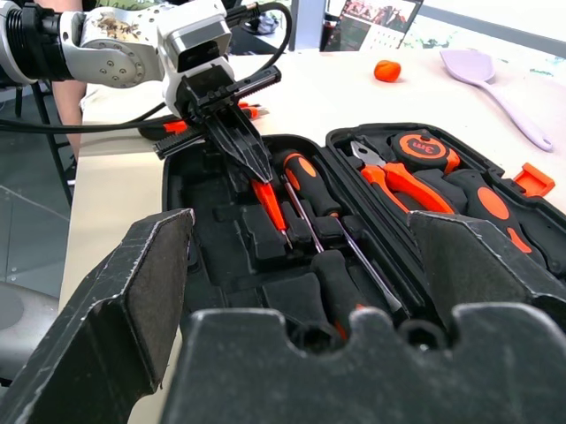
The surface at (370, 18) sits 0.82 m from the camera.
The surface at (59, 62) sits 0.28 m from the camera.
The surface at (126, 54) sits 0.29 m from the camera.
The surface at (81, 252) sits 0.25 m from the camera.
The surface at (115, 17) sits 0.28 m from the camera.
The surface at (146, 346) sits 0.06 m from the camera.
